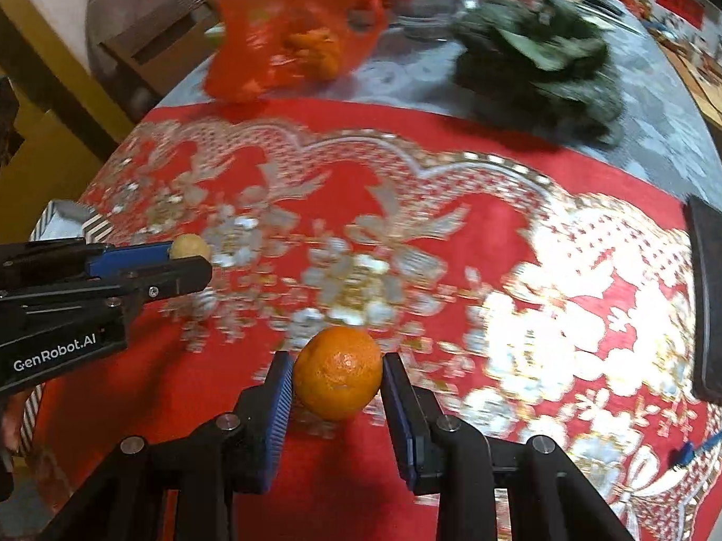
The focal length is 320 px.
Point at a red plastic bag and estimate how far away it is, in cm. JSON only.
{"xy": [270, 15], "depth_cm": 20.6}
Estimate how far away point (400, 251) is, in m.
0.20
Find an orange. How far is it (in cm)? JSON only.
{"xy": [337, 375], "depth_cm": 10.2}
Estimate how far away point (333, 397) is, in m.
0.10
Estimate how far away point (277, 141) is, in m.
0.28
